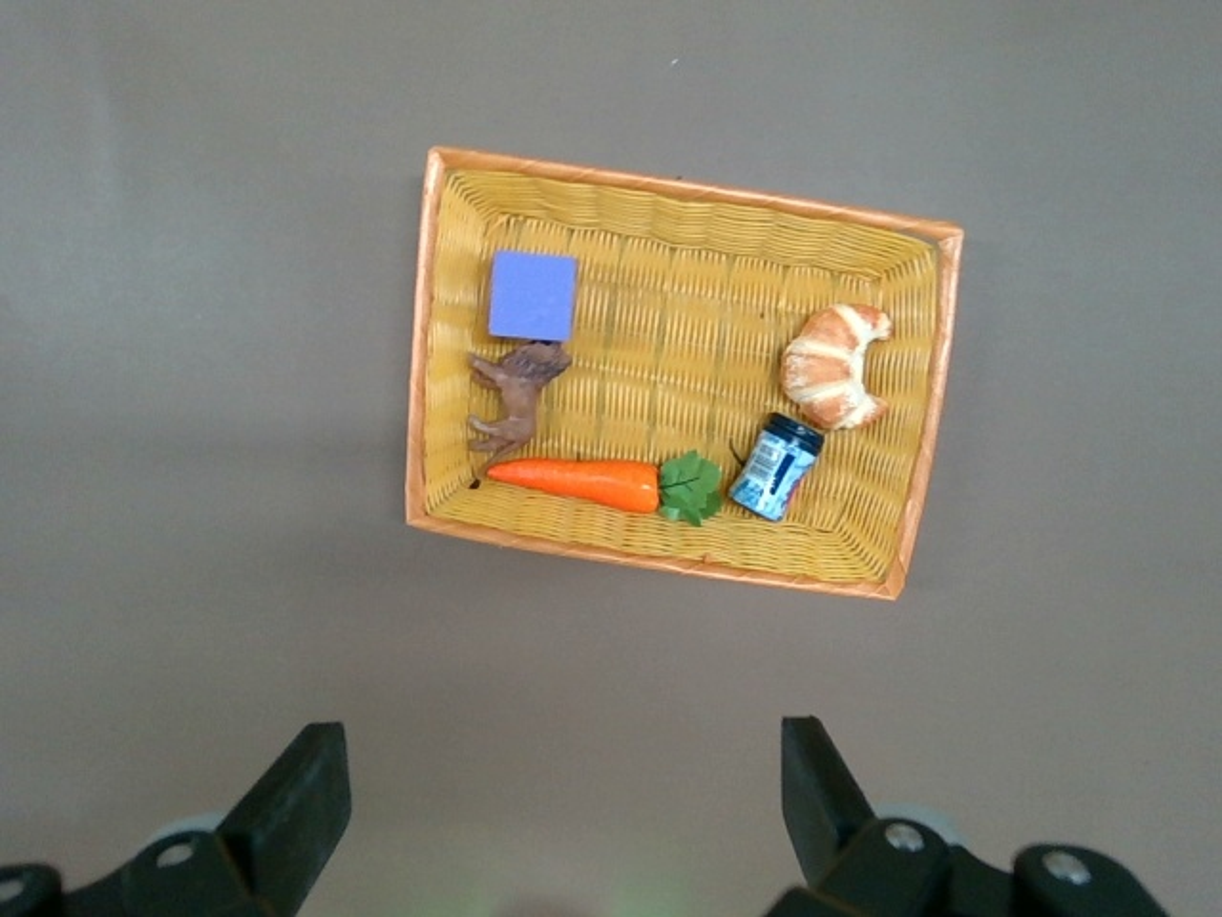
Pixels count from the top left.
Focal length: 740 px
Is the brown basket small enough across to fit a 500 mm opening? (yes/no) Yes
